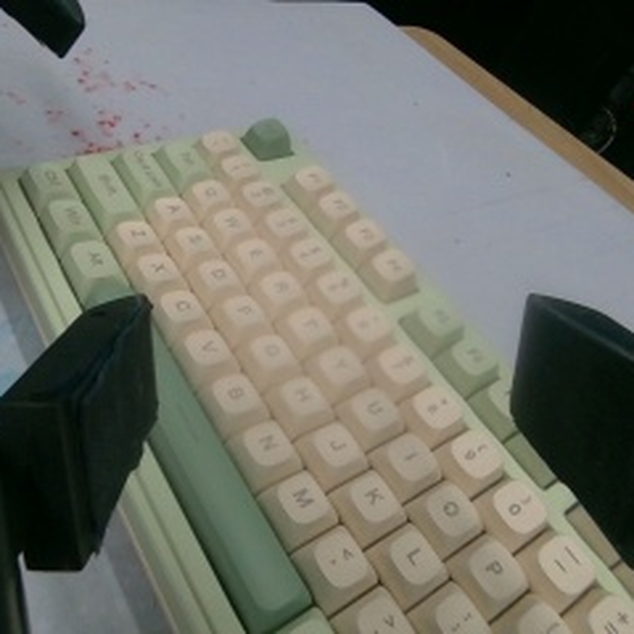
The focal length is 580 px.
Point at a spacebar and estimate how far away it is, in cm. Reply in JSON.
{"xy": [260, 582], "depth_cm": 14.2}
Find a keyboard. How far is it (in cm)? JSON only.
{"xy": [347, 503], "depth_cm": 16.3}
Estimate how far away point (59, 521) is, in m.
0.068
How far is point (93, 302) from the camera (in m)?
0.190
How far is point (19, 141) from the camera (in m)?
0.276
